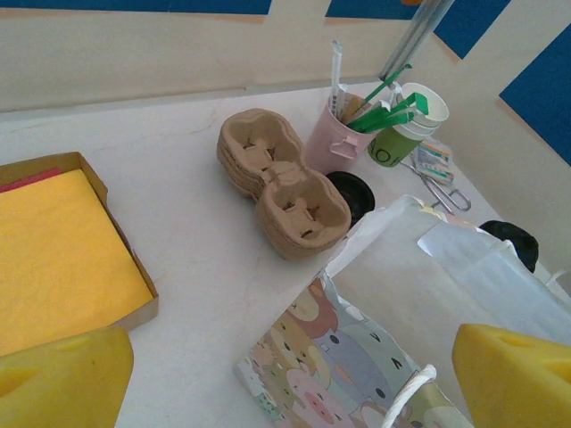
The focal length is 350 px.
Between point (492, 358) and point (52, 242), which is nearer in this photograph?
point (492, 358)

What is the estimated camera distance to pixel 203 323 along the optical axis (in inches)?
15.86

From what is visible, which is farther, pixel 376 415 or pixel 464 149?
pixel 464 149

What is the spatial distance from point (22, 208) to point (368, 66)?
752 millimetres

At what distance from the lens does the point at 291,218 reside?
47.4 centimetres

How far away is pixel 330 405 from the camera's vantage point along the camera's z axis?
23.3 centimetres

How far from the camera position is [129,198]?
0.46m

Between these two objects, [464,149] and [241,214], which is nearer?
[241,214]

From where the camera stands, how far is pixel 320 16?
2.093ft

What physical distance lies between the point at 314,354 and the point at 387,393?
0.05 metres

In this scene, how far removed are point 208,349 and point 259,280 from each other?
10.5 cm

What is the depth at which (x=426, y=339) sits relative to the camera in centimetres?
29.0

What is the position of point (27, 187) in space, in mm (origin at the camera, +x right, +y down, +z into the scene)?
(-294, -29, 395)

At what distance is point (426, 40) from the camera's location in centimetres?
79.1

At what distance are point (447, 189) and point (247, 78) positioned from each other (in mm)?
446

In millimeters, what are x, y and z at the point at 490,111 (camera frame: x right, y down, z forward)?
(426, -212, 725)

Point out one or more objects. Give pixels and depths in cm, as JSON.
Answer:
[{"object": "green-and-white cup", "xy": [401, 134], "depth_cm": 57.2}, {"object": "pink cup", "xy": [343, 143], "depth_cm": 51.7}]

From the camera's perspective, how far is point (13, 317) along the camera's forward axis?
1.081 ft
